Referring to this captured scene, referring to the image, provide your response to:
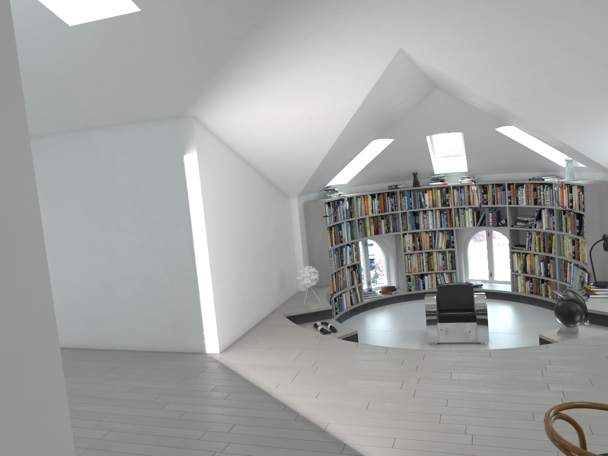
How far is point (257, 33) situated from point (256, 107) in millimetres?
1234

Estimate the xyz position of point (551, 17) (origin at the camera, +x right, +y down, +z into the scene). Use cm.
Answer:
(179, -141, 381)

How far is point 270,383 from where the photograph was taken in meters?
4.92

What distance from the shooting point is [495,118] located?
7.41 metres

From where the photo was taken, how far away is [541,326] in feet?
25.2

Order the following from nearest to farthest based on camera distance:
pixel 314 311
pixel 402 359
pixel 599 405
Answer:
pixel 599 405, pixel 402 359, pixel 314 311

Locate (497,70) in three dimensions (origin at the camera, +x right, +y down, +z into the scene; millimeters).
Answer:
(1660, -1210, 4507)

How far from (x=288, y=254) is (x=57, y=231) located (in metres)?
3.22

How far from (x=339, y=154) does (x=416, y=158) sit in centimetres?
247

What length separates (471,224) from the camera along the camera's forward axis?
9.28m

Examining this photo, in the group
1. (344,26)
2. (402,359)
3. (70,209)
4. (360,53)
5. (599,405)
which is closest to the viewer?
(599,405)

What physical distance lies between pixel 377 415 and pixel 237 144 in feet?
11.4

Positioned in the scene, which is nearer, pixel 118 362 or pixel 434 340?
pixel 118 362

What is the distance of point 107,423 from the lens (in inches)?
174

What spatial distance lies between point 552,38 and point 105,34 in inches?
138

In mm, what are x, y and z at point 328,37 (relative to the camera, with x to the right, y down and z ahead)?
(195, -1378, 4156)

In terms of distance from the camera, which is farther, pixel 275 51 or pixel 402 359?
pixel 402 359

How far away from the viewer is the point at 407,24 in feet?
13.0

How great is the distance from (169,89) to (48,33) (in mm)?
1138

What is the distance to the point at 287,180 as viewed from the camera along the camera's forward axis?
7389mm

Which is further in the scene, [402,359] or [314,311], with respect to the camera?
[314,311]

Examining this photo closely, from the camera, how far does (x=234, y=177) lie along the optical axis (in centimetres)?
640

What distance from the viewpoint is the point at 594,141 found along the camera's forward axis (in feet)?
18.9
